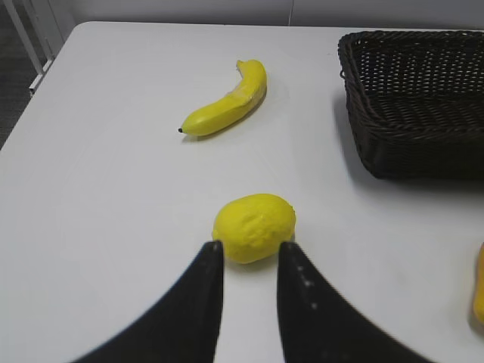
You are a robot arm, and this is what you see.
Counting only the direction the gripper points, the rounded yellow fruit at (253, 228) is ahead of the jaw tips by 0.20 m.
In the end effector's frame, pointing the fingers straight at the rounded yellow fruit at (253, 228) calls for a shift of 0.01 m to the right and 0.10 m down.
